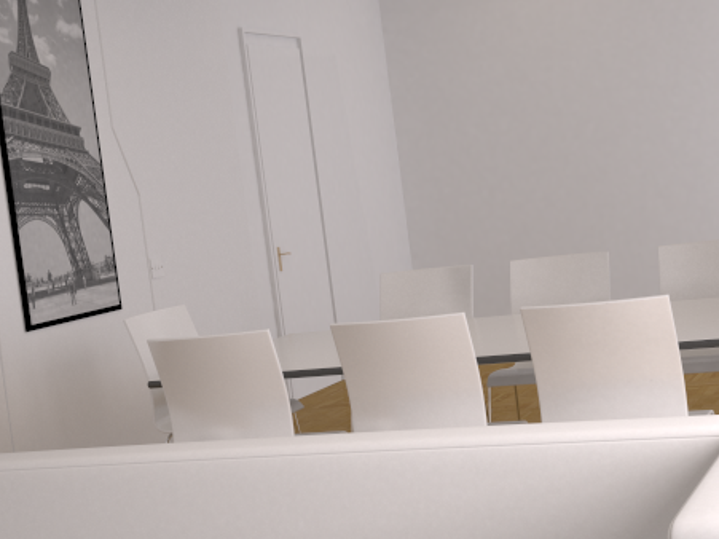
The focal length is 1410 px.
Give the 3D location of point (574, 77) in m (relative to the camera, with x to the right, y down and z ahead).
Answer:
(1.66, -1.48, 10.77)

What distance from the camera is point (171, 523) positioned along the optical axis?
3.02 m

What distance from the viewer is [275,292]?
30.4 feet

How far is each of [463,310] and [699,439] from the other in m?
4.03

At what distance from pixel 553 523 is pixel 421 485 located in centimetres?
28

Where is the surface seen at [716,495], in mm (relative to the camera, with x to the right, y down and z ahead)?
(530, 335, 2075)

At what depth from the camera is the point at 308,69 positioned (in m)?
10.1

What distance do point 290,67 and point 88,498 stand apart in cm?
690

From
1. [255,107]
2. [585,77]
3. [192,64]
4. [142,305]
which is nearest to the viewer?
[142,305]

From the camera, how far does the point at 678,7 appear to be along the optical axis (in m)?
10.4

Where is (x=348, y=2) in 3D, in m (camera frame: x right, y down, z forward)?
(-0.08, -2.04, 10.80)

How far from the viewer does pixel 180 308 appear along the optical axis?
6.32 metres

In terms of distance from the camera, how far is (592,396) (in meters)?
4.40

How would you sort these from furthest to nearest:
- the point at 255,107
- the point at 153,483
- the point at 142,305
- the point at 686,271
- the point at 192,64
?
the point at 255,107 > the point at 192,64 > the point at 142,305 > the point at 686,271 > the point at 153,483

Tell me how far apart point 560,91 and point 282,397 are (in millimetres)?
6496

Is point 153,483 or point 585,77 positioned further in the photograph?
point 585,77

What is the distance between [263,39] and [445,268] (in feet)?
10.9

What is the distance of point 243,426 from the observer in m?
4.91

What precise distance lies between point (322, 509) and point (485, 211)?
8431 mm

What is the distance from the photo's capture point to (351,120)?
10.7 metres

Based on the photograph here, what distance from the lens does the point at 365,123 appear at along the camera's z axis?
429 inches

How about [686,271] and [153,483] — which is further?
[686,271]

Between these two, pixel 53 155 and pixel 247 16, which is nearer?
pixel 53 155
